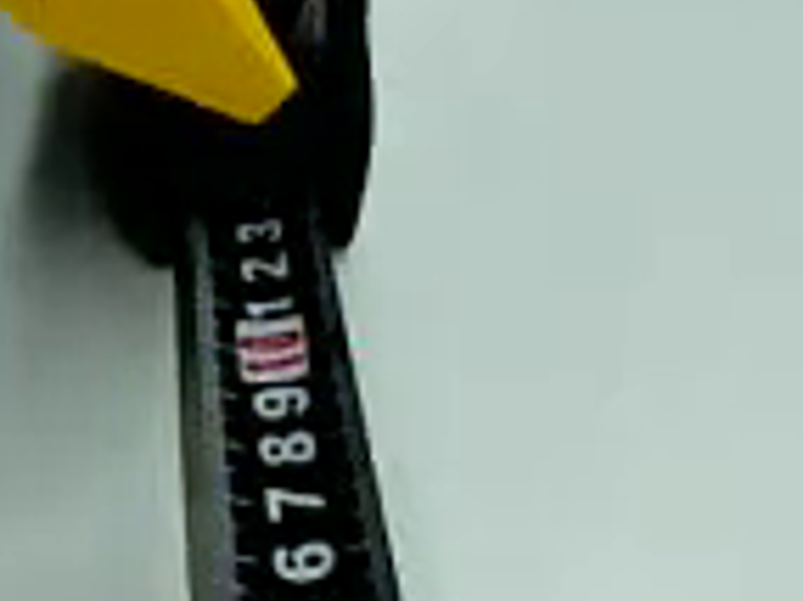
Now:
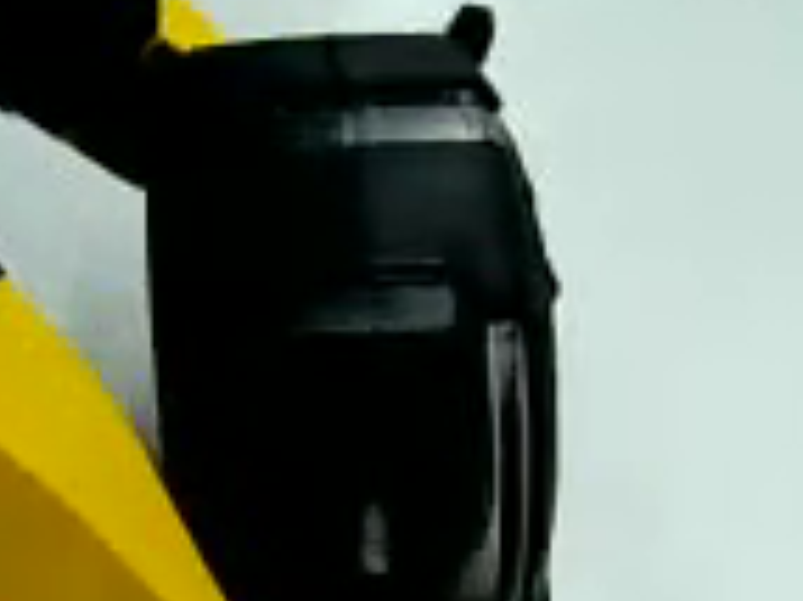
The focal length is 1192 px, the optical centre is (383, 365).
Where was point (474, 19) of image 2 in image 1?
out of view
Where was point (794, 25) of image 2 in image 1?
out of view
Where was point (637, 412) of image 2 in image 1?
[491, 41]
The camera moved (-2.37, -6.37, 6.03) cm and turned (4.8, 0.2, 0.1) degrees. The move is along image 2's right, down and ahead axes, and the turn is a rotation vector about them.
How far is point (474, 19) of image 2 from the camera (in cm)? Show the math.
In image 1: out of view, so can't triangulate
Estimated depth ≈ 34.2 cm
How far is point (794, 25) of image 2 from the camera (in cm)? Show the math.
In image 1: out of view, so can't triangulate
Estimated depth ≈ 37.3 cm
